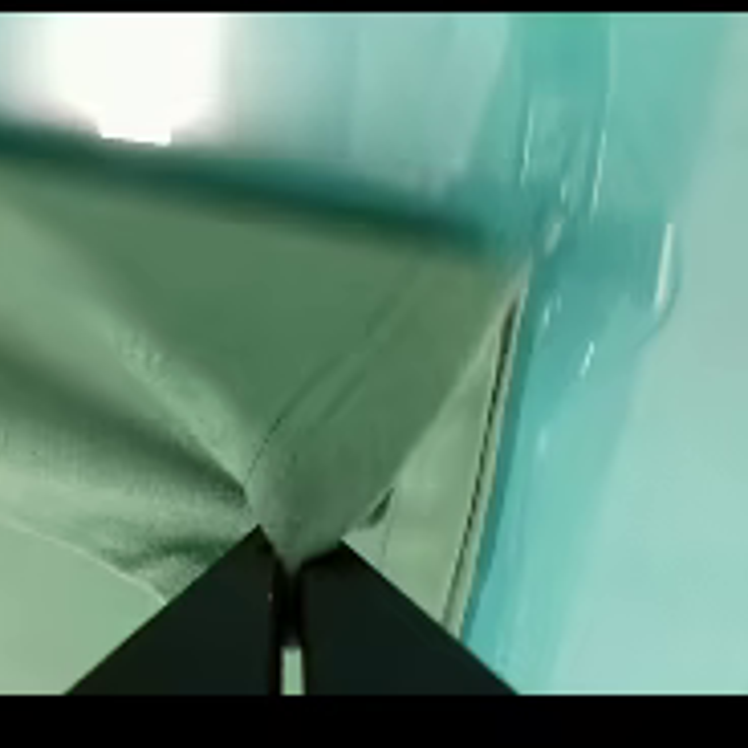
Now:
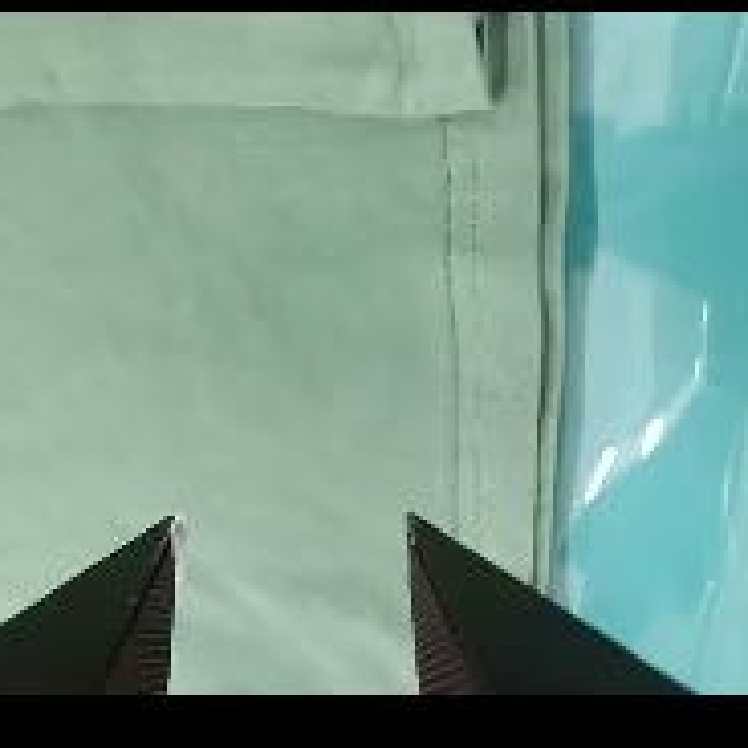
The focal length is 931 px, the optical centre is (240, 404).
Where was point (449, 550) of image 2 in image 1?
on the gripper
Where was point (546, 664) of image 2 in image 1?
on the gripper
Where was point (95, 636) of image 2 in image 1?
on the gripper
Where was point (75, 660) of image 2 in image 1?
on the gripper
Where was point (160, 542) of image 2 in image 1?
on the gripper
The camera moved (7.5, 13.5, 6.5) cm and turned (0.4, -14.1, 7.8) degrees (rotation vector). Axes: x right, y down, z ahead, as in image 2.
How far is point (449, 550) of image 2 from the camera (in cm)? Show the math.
In image 1: it moves with the camera, so can't triangulate
Depth ≈ 15.3 cm
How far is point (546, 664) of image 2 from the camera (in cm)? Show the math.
In image 1: it moves with the camera, so can't triangulate
Depth ≈ 11.4 cm
